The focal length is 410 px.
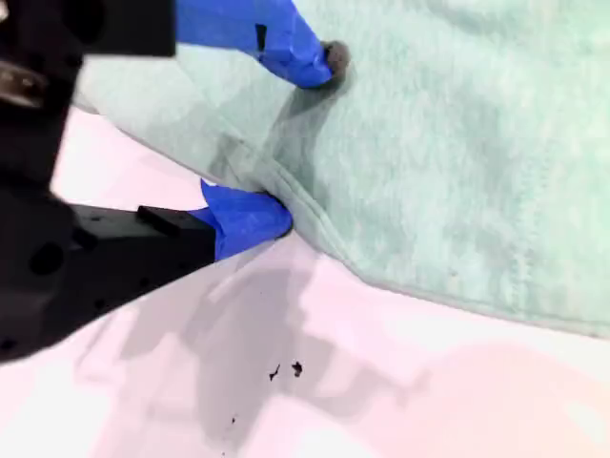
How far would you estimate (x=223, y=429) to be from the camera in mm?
128

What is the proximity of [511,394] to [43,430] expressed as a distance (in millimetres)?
168

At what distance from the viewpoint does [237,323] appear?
0.449 feet

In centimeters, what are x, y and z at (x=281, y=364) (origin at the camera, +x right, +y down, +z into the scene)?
(-1.4, 4.8, 12.5)

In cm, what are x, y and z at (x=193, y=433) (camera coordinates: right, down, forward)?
(-4.2, 7.4, 13.2)

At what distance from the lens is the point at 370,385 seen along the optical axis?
0.366 ft

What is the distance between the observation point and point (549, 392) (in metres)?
0.095

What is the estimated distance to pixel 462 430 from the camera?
100 mm

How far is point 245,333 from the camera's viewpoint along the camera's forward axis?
0.441ft

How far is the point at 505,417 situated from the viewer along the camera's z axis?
97 millimetres

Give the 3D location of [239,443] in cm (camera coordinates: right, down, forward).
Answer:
(-2.6, 7.3, 12.4)

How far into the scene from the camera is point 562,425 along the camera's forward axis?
0.092 m

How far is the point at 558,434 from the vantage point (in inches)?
3.61
